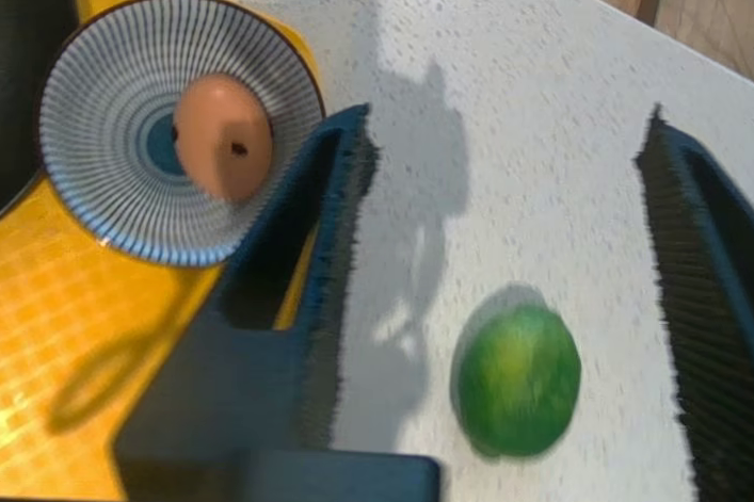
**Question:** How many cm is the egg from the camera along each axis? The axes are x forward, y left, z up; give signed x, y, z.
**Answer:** (29.2, 9.3, 1.8)

